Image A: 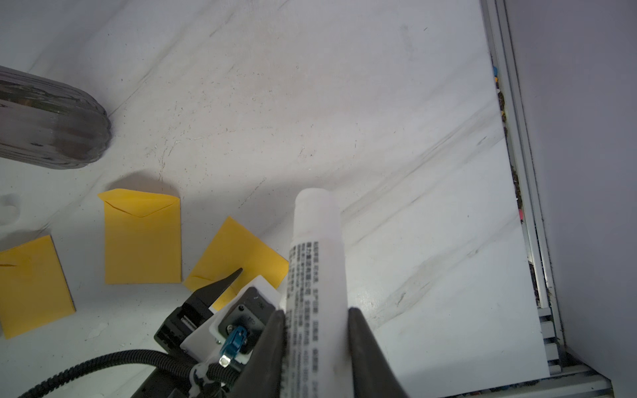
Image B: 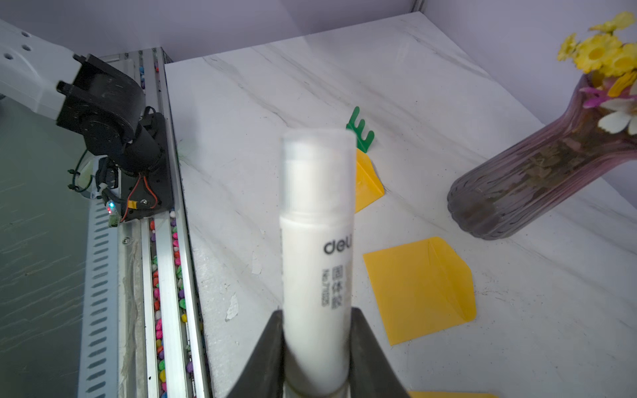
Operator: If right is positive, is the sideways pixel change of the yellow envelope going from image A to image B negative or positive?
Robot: positive
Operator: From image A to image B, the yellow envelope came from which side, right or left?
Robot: left
